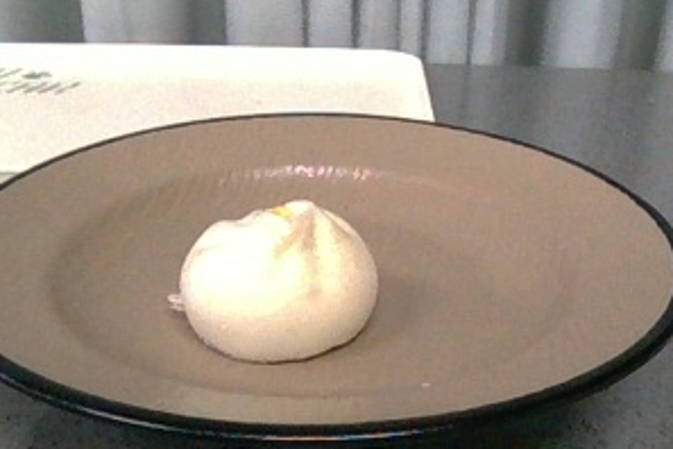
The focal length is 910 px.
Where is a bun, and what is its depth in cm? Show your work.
Location: (279, 280)
Opposite edges: (184, 313), (373, 258)
Span in the image = sqrt((373 - 184)^2 + (313 - 258)^2) = 197 px
Actual span ≈ 5.7 cm
Distance = focal length * actual span / span in the image = 910 * 5.7 / 197 = 26.3 cm
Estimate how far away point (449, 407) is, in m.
0.20
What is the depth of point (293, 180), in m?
0.36
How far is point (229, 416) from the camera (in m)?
0.20
